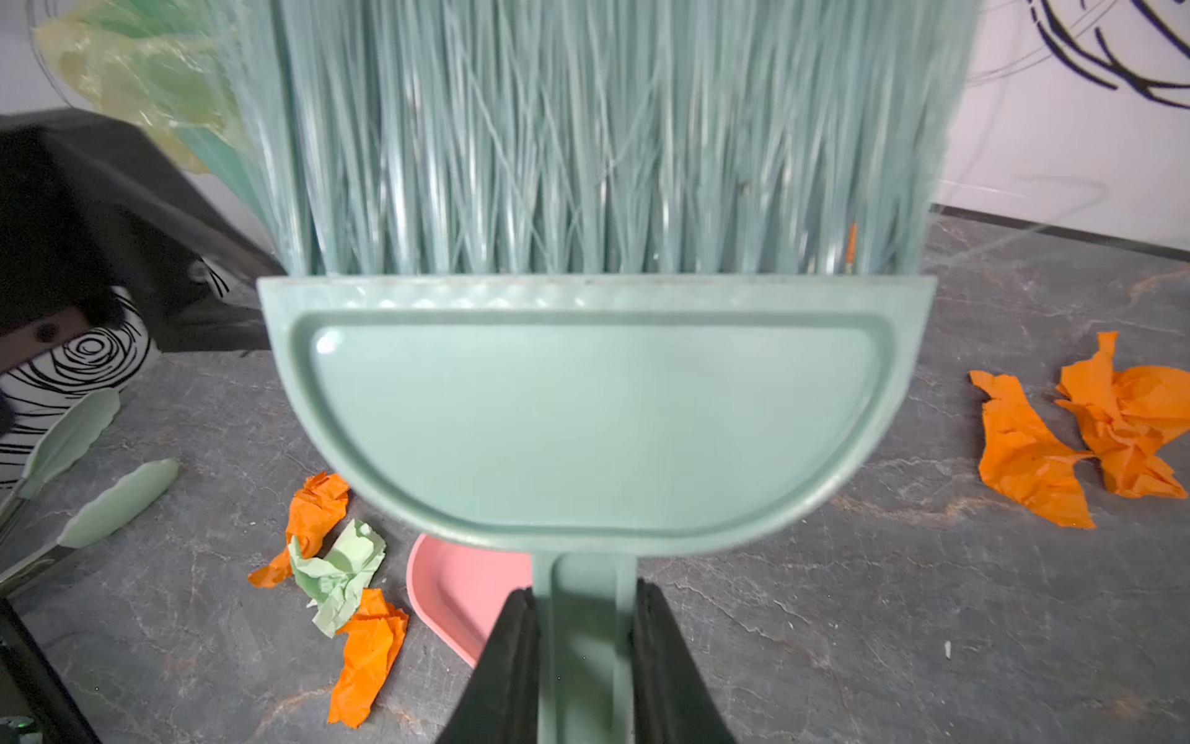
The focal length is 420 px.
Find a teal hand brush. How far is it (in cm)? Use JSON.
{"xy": [700, 150], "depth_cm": 6.8}
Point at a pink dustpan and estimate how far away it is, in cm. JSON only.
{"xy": [460, 582], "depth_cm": 31.7}
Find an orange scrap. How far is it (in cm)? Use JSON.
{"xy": [320, 502], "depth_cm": 35.8}
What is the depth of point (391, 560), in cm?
33.4
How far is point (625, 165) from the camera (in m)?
0.07
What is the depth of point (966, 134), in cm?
40.8
